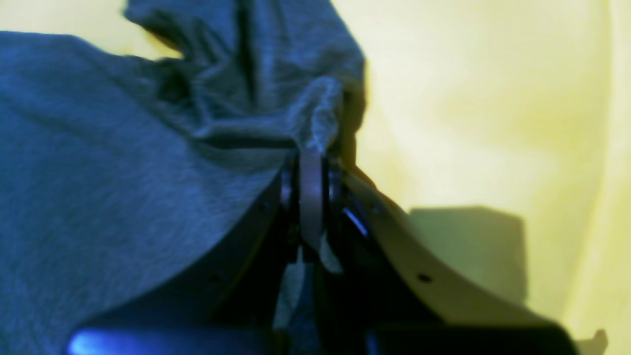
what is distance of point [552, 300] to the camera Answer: Around 10.6 cm.
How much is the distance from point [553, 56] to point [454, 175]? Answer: Around 7.2 cm.
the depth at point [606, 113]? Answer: Around 11.4 cm.
